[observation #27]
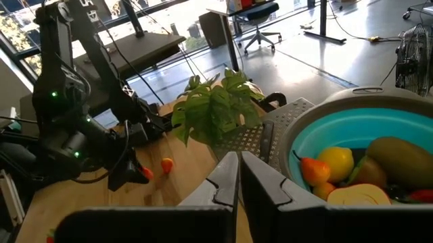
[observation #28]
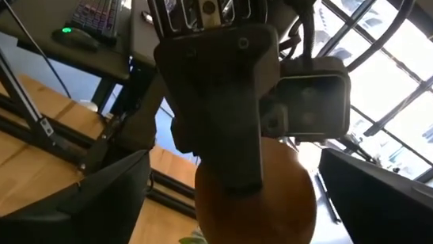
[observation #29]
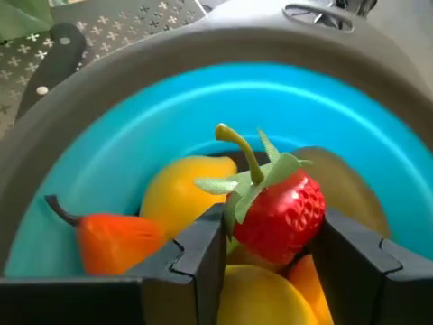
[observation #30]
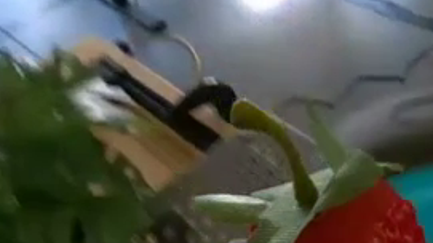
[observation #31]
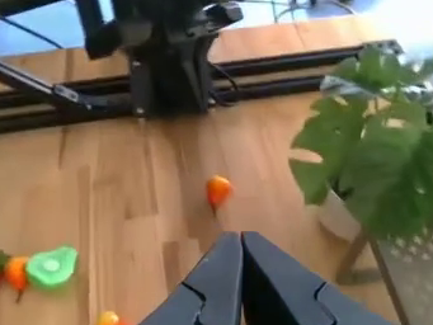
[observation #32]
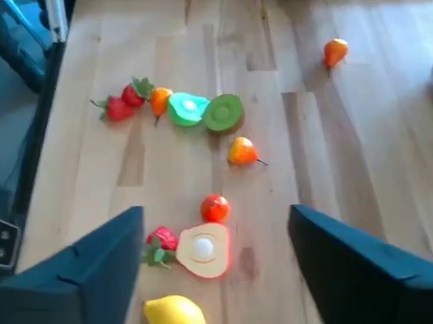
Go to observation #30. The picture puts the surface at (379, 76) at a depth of 1.82 m.
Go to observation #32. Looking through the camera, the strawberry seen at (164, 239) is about 0.31 m away.
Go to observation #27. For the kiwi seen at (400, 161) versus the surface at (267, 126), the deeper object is the surface at (267, 126).
